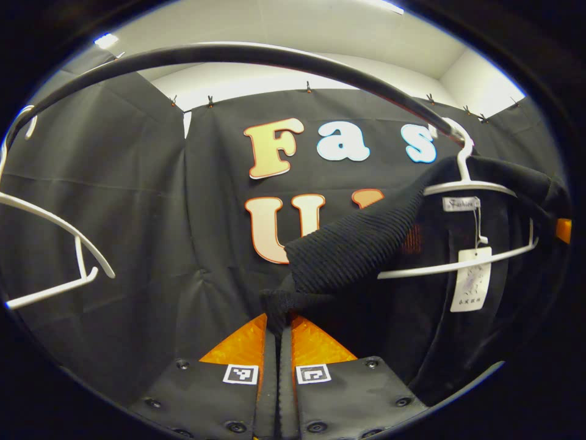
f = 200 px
Query: Compute the depth of the point at <208, 305> in camera coordinates. A rough figure will do. Don't use digits.
Result: seven hundred forty millimetres
Query: Estimate the distance from the camera to the point at <243, 217>. A rough figure will do. Don't use digits.
Result: eight hundred forty millimetres
Query: What distance separates the point at <347, 128> from the camera? A rough figure will do. Don't use digits.
Result: eight hundred nineteen millimetres
